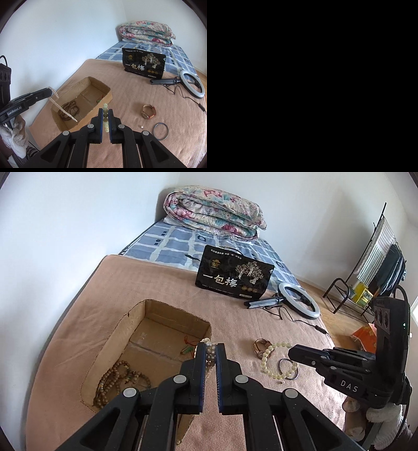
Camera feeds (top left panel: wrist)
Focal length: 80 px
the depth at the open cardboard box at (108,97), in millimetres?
318 mm
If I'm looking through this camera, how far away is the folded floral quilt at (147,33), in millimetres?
679 mm
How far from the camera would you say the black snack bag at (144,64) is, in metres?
0.361 m
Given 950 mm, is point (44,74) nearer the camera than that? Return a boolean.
True
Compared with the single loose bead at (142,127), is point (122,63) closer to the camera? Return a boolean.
False
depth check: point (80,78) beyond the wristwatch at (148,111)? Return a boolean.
True
